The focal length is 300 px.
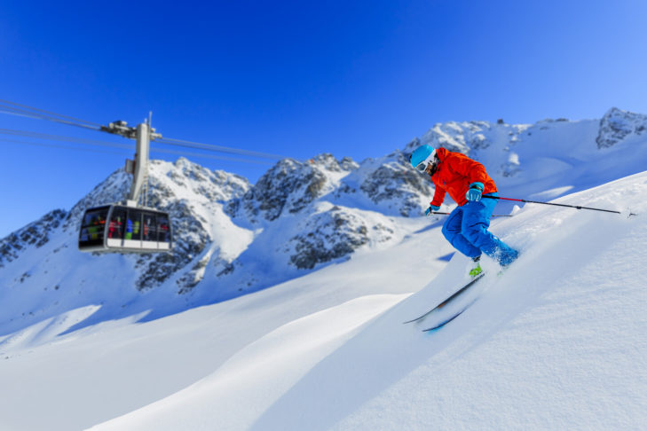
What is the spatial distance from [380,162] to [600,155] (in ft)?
112

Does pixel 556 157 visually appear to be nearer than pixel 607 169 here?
No

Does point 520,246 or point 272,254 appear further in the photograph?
point 272,254

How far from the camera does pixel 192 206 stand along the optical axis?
5241cm

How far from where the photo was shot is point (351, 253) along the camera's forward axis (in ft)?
119

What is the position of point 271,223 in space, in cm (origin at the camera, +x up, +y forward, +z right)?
(-145, 5122, -900)

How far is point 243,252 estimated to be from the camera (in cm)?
4322

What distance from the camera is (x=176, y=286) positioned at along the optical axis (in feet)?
128

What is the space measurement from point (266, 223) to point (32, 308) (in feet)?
109

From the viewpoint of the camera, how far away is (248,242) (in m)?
46.2

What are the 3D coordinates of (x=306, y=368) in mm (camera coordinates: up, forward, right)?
(-1655, 3223, -182)

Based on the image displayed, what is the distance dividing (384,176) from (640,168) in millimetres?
29967

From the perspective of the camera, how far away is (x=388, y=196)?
4791 centimetres

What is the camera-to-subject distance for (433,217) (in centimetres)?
4309

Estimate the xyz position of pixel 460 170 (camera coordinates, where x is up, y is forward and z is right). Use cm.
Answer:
(52, 349, 160)

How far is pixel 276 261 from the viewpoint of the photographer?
4041 cm

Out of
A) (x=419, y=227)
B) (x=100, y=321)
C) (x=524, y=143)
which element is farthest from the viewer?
(x=524, y=143)

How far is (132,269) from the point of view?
144 feet

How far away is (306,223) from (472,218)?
40.3 meters

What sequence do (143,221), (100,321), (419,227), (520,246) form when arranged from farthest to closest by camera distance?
(419,227)
(100,321)
(143,221)
(520,246)

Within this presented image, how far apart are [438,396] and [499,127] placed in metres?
88.4

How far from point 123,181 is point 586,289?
88.9 m

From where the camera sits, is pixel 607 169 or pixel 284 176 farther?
pixel 284 176
